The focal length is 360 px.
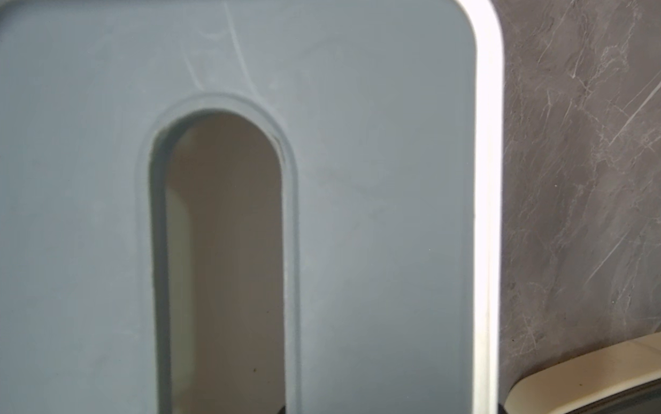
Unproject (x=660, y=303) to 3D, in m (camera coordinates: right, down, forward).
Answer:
(0.317, 0.087, 0.294)

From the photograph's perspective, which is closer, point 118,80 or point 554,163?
point 118,80

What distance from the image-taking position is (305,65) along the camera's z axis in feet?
0.276

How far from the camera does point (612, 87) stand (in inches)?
12.26

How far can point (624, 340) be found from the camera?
0.971ft

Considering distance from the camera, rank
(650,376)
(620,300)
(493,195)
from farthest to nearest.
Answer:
(620,300) > (650,376) > (493,195)

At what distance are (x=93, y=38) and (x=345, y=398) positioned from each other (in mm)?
96

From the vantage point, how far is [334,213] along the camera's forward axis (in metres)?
0.084

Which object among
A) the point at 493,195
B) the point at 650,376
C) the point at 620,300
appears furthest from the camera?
the point at 620,300

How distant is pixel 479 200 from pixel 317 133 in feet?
0.131

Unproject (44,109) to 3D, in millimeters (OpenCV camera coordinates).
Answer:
(-63, -20, 95)

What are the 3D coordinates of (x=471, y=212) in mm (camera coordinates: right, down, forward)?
(33, 1, 79)

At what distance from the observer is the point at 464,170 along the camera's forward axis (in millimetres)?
79

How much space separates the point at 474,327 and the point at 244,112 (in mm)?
70

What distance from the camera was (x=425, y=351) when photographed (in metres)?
0.081

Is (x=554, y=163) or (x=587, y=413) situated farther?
(x=554, y=163)

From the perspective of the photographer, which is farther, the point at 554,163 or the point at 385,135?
the point at 554,163

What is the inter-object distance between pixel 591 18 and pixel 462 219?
37.2 cm

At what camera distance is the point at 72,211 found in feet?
0.311

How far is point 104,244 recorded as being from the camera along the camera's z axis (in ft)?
0.308

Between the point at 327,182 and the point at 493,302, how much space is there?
0.153 ft

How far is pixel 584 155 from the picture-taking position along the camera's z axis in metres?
0.311

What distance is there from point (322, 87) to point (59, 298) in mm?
77
